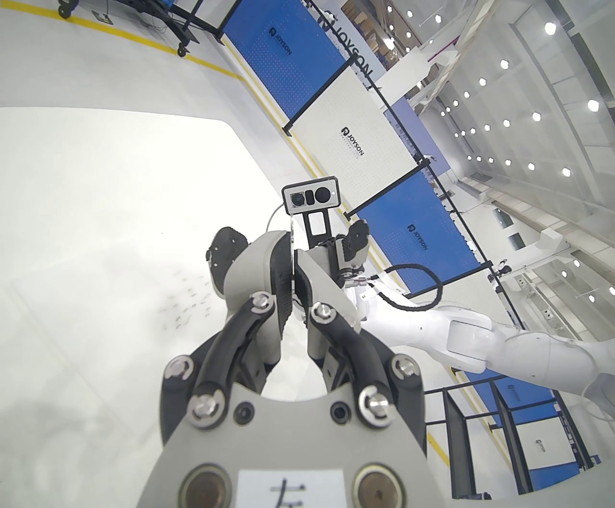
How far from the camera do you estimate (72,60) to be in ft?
3.669

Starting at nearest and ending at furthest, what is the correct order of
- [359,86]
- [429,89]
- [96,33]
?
1. [96,33]
2. [359,86]
3. [429,89]

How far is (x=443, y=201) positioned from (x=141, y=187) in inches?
121.07

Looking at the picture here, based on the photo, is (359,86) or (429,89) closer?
(359,86)

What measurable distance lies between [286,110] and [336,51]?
2.728ft

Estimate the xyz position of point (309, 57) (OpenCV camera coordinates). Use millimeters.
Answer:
(113, -2233, 2513)

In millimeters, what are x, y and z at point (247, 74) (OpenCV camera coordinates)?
(-664, -2289, 2839)

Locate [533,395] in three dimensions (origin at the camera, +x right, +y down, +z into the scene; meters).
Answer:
(3.263, 1.969, 2.891)

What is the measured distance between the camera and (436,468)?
1.802 meters

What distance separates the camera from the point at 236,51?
2.758 metres

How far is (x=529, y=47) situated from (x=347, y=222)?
4574mm

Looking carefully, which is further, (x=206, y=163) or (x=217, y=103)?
(x=217, y=103)

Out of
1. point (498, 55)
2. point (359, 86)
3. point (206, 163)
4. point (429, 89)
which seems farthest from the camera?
point (429, 89)

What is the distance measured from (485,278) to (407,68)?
429.1 centimetres

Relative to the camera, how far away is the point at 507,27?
3529 mm

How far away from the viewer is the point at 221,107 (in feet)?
6.688

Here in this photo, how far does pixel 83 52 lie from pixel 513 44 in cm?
630.9

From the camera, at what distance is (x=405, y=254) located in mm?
3043

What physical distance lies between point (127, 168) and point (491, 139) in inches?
305.85

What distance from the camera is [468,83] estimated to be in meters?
5.167

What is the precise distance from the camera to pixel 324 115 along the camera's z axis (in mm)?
2729

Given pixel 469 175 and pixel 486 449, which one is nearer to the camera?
pixel 486 449

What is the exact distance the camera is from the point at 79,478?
0.176 meters
